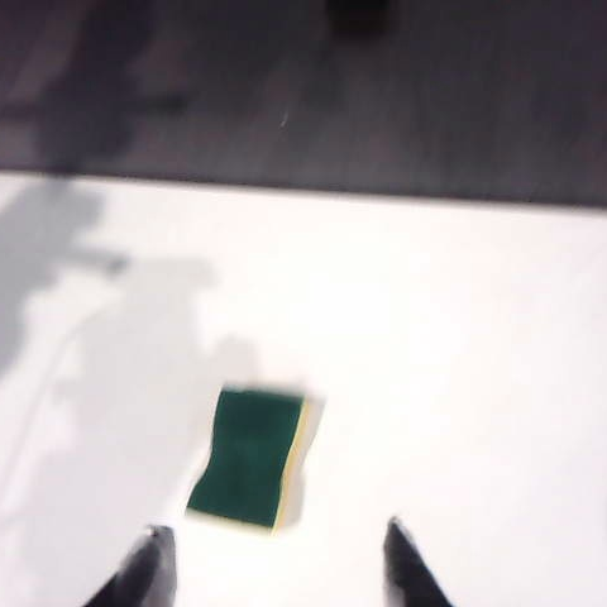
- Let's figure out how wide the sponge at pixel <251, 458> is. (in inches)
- Roughly 2.9 inches.
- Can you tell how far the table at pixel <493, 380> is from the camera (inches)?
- Roughly 18.0 inches.
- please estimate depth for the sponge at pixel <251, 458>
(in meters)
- Roughly 0.442 meters.
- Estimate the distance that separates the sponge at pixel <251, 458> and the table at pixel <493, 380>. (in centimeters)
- Roughly 20.0 centimeters.
